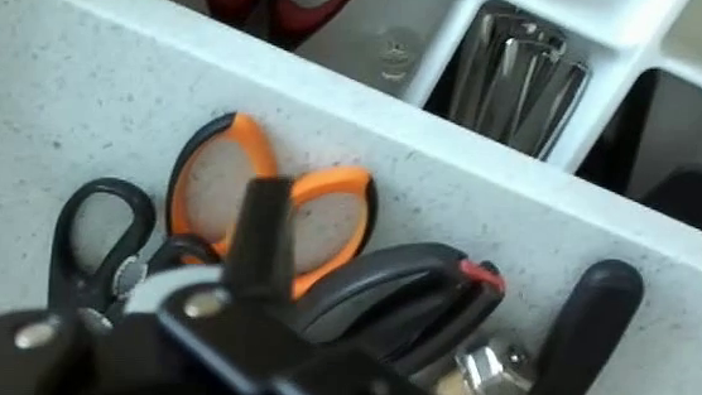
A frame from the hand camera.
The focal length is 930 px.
Of point (475, 385) and point (684, 136), the one nearer the lens is point (475, 385).
Going straight from point (700, 160) to point (625, 95) covers 6.4 cm.
The estimated depth of point (24, 136) from the camera is 41.4 cm.
Point (700, 160) is at a depth of 54.7 cm.
From the lens, point (625, 95) is about 53.0 cm away.
In camera coordinates, point (325, 48) has a depth of 53.7 cm.
